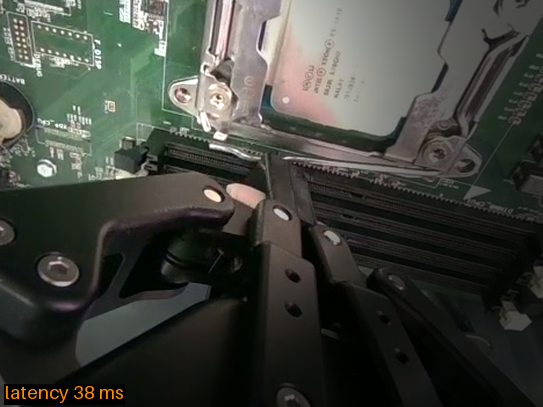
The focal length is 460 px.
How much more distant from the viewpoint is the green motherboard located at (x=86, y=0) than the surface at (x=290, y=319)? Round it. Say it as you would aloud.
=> five centimetres
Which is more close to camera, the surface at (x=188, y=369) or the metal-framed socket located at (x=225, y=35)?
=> the surface at (x=188, y=369)
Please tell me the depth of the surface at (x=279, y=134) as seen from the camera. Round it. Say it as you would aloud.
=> fifteen centimetres
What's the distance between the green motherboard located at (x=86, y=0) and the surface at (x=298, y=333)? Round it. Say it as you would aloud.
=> twelve centimetres
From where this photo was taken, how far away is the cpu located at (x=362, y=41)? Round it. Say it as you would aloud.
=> twelve centimetres
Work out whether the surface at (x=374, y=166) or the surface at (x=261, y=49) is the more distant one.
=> the surface at (x=374, y=166)
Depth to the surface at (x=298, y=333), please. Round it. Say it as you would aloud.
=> eight centimetres
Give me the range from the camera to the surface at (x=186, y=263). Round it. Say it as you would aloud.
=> eleven centimetres
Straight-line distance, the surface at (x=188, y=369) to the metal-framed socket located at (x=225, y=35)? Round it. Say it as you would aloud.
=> ten centimetres
